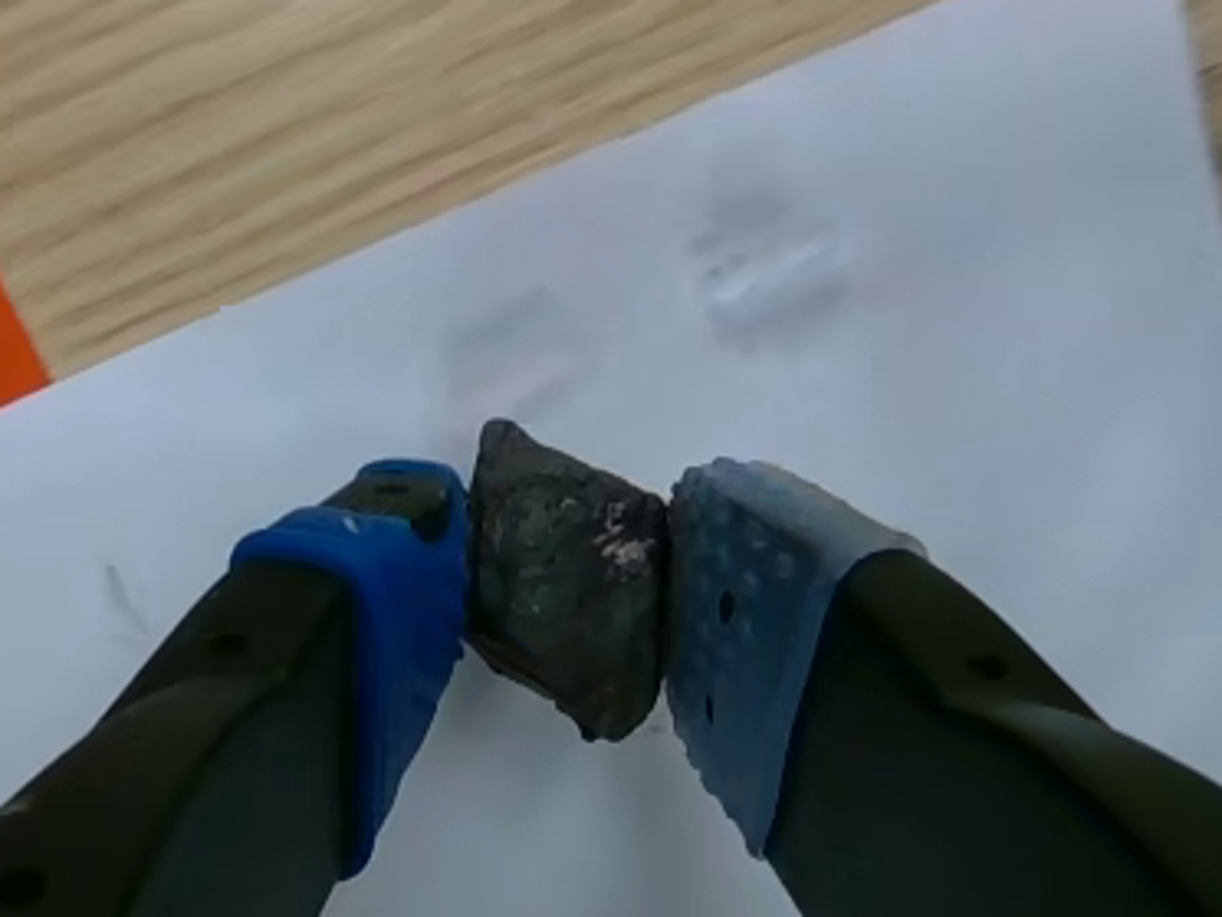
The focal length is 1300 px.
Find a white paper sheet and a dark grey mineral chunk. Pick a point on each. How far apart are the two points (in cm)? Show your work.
White paper sheet: pixel (941, 343), depth: about 13.3 cm
Dark grey mineral chunk: pixel (566, 566), depth: about 14.2 cm
Difference in the image plane: about 4.4 cm
Depth difference = 14.2 - 13.3 = 0.9 cm
Straight-line distance = sqrt(difference in the image plane^2 + depth difference^2) = sqrt(4.4^2 + 0.9^2) = 4.5 cm
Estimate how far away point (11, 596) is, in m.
0.126
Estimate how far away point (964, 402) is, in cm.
13.4
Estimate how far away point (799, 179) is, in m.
0.128
